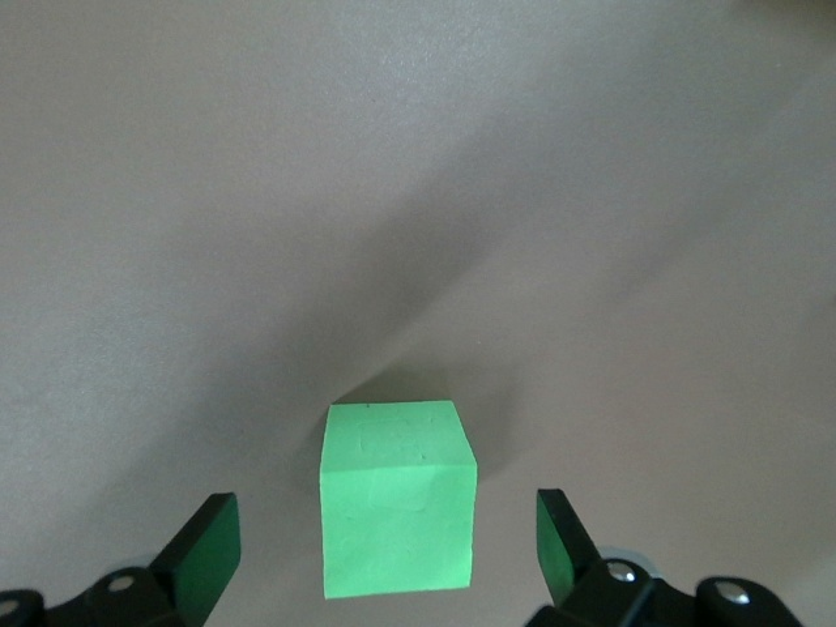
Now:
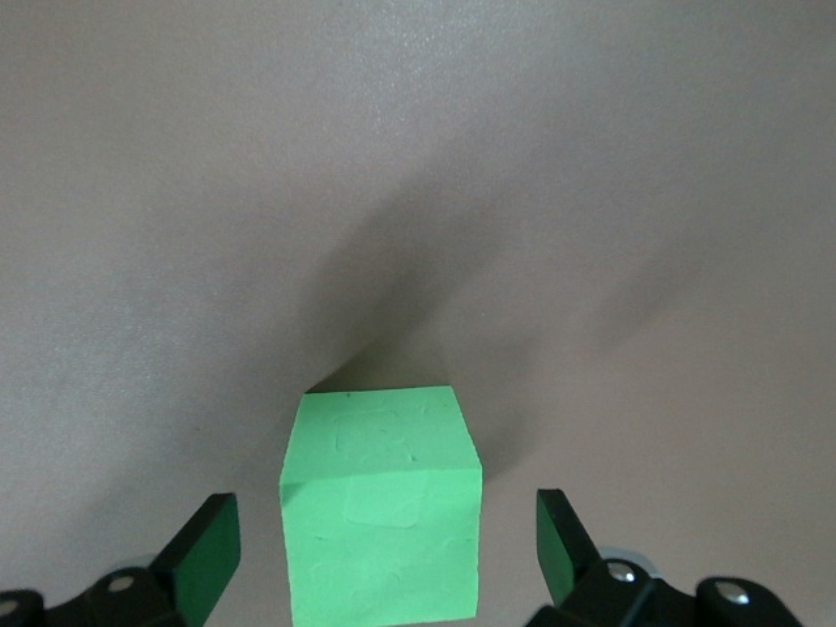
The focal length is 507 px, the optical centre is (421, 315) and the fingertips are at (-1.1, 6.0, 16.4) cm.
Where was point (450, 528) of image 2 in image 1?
[450, 513]
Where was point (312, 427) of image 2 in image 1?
[341, 431]
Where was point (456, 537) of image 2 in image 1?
[455, 520]
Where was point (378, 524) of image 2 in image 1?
[395, 508]
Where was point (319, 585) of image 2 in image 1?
[346, 557]
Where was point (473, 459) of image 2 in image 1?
[470, 457]
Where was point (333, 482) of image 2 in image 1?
[361, 473]
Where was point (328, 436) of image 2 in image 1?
[354, 438]
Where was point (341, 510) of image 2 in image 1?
[367, 495]
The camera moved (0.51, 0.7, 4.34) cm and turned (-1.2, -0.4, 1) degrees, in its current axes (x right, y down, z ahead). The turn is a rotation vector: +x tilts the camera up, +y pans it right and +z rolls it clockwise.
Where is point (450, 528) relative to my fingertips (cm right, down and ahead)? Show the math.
In image 1: (450, 513)
Lens distortion: small
With the camera's turn undone = (450, 513) rotated by (1.2, 0.4, -1) degrees = (457, 500)
Disparity in y = 500 - 528 = -28 px
Pixels from centre = 500 - 315 = 185 px
Depth = (focal length · move down - pixels from centre · move ahead) / disparity = (507 · 0.7 - 185 · 4.34) / (-28) = (354.9 - 802.9) / (-28) = -448 / (-28) = 16.0 cm
Right of the camera = (x - centre x) · depth / focal length = (450 - 421) · 16.0 / 507 = 0.9 cm
Down from the camera = (y - centre y) · depth / focal length = (528 - 315) · 16.0 / 507 = 6.7 cm
Offset = (right, down, depth) - fingertips = (0.9, 6.7, 16.0) - (-1.1, 6.0, 16.4) = (2.0, 0.7, -0.4) cm
Between the fingers? yes
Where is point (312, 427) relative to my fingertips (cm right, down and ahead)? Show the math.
In image 1: (341, 431)
Lens distortion: small
With the camera's turn undone = (341, 431) rotated by (1.2, 0.4, -1) degrees = (347, 421)
Disparity in x = 347 - 312 = 35 px
Pixels from centre = 347 - 421 = -74 px
Depth = (focal length · move right - pixels from centre · move ahead) / disparity = (507 · 0.51 - (-74) · 4.34) / 35 = (258.57 - (-321.16)) / 35 = 579.73 / 35 = 16.6 cm
Right of the camera = (x - centre x) · depth / focal length = (312 - 421) · 16.6 / 507 = -3.6 cm
Down from the camera = (y - centre y) · depth / focal length = (427 - 315) · 16.6 / 507 = 3.7 cm
Offset = (right, down, depth) - fingertips = (-3.6, 3.7, 16.6) - (-1.1, 6.0, 16.4) = (-2.5, -2.3, 0.2) cm
Between the fingers? no
